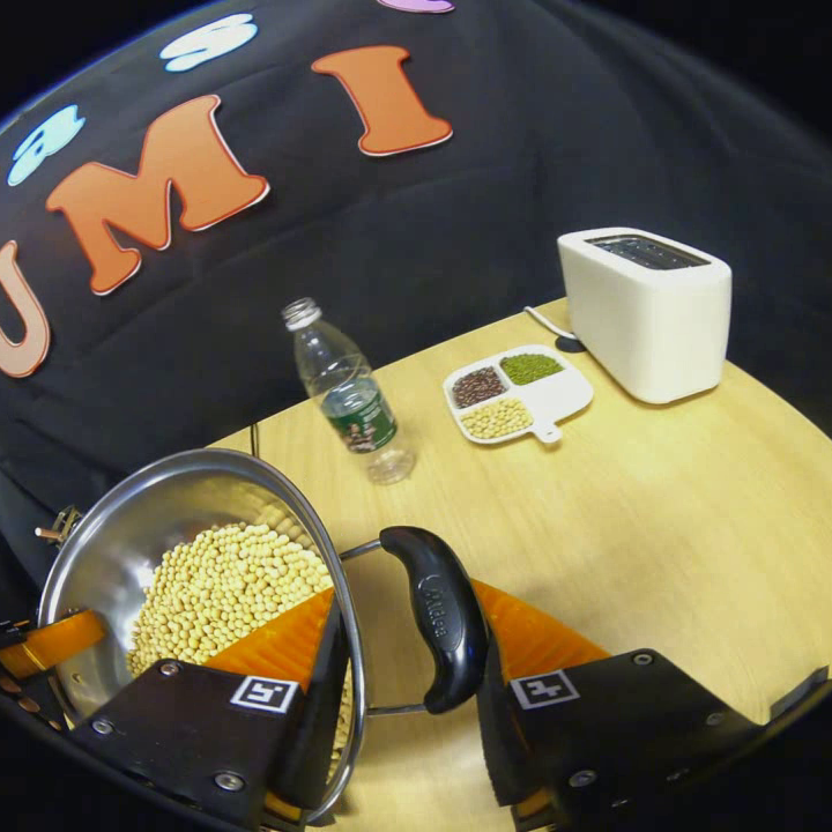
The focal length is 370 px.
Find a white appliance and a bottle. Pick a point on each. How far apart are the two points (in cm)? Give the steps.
White appliance: at (645, 284), depth ~ 22.9 cm
Bottle: at (336, 379), depth ~ 29.0 cm
Gap in the image plane ~ 26.3 cm
Depth gap = 29.0 - 22.9 = 6.1 cm
Distance = sqrt(gap in the image plane**2 + depth gap**2) = sqrt(26.3**2 + 6.1**2) = 27.0 cm
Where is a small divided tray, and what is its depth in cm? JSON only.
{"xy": [552, 396], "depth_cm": 36.3}
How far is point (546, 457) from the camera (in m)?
0.32
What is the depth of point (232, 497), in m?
0.19
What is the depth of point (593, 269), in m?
0.30
